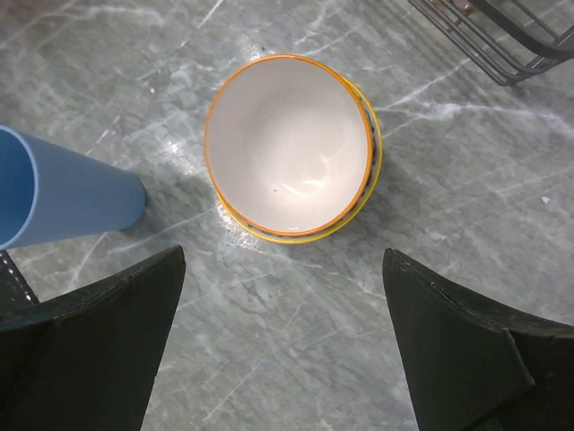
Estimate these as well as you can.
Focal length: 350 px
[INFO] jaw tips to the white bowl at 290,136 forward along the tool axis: 0.130 metres.
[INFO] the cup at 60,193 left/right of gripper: Left.
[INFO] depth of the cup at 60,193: 0.247 metres.
